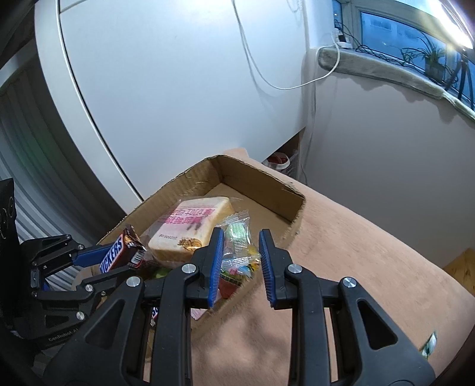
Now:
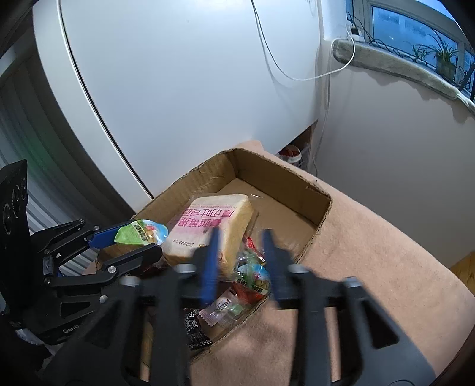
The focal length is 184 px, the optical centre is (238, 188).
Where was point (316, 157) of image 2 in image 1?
[305, 164]
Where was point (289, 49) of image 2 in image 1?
[273, 59]
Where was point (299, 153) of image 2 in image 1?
[287, 160]
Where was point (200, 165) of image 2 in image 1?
[186, 170]
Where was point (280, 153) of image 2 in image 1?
[268, 160]
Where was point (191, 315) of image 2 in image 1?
hidden
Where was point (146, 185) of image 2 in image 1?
[137, 189]
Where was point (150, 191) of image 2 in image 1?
[141, 195]
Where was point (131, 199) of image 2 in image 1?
[122, 203]
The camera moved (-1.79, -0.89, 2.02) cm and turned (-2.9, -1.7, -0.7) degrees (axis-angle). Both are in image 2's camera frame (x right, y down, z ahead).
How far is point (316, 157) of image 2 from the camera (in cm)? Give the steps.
Same point in image 1: (305, 164)
Lens distortion: too large to triangulate
Depth ≈ 75.6 cm
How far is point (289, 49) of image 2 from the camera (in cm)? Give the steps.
Same point in image 1: (273, 59)
Lens distortion: too large to triangulate
Depth ≈ 33.6 cm
